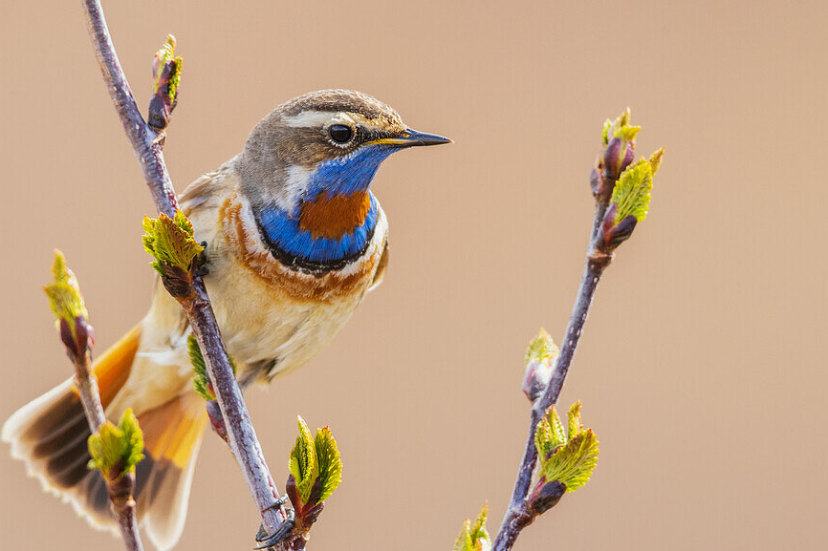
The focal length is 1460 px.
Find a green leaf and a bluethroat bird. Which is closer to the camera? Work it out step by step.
Green leaf: pixel (303, 461), depth ≈ 24.2 cm
Bluethroat bird: pixel (255, 292), depth ≈ 32.5 cm
Comparison: 24.2 < 32.5
Closer to the camera: green leaf
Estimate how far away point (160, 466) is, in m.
0.39
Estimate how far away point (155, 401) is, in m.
0.40
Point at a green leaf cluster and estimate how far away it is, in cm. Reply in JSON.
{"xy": [315, 465], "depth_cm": 24.2}
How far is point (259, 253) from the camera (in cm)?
32.3
